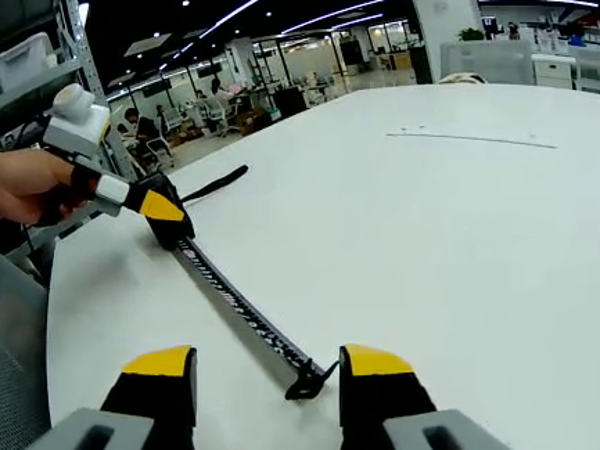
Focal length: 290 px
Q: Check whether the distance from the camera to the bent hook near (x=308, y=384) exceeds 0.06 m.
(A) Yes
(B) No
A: A
